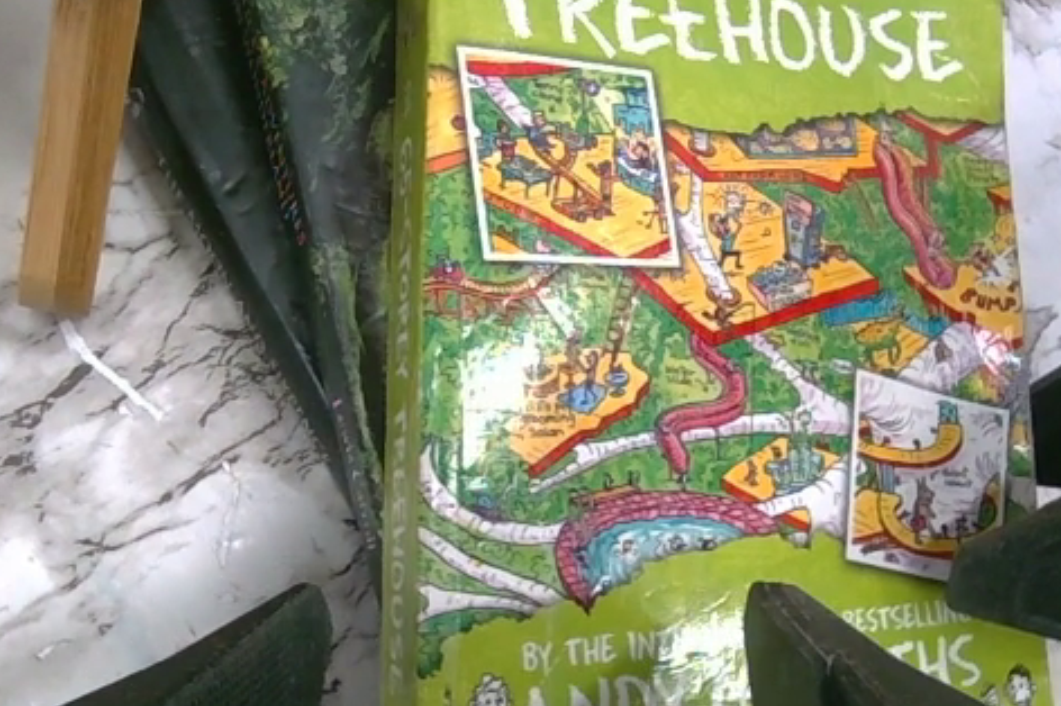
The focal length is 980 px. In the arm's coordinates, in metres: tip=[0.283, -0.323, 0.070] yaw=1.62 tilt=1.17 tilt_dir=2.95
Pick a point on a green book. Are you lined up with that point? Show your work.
Green book: pixel (709, 385)
Spot straight below the gripper: (523, 605)
Gap right in the picture ≈ 0.034 m
Gap up in the picture ≈ 0.040 m
Picture right, in the arm's axes = (cos(yaw), sin(yaw)) = (cos(1.62), sin(1.62)) = (-0.049, 0.999)
Picture up, in the arm's axes = (-sin(yaw), cos(yaw)) = (-0.999, -0.049)
Move = gap right · picture right + gap up · picture up = 0.034 · (-0.049, 0.999) + 0.040 · (-0.999, -0.049) = (-0.042, 0.032) m
New position = tip + move = (0.283, -0.323) + (-0.042, 0.032) = (0.241, -0.291) m
Length of the move = √((-0.042)² + 0.032²) = 0.053 m
Lined up (within 0.02 m)? 0.053 ≥ 0.02, so no
